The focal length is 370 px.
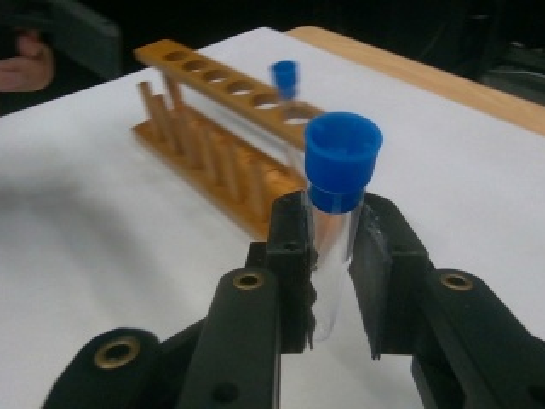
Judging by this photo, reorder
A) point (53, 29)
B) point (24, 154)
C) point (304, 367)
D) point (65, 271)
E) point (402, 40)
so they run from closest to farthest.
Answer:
1. point (53, 29)
2. point (304, 367)
3. point (65, 271)
4. point (24, 154)
5. point (402, 40)

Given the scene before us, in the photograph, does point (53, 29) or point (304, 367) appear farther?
point (304, 367)

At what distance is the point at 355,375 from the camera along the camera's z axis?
206 mm

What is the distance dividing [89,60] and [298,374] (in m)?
0.20

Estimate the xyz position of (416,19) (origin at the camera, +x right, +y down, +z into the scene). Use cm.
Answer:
(55.5, -71.1, 138.7)

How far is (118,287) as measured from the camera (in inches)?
10.39

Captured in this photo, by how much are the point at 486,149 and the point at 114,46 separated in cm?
32.2

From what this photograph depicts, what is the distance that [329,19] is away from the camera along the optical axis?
4.934 feet

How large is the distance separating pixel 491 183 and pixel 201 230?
0.812 ft

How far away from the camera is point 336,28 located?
1.53 m

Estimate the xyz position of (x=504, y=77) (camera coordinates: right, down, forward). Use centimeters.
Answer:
(108.6, -59.3, 165.6)

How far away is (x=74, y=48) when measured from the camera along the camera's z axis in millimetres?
189

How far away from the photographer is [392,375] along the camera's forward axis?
0.670 feet

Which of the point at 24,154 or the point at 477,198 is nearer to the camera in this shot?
the point at 477,198

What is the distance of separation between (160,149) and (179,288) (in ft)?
0.49

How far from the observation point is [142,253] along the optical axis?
28.5 cm

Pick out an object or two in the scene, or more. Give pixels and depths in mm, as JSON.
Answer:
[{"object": "tube", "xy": [334, 247], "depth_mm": 86}]

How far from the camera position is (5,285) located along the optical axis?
274mm
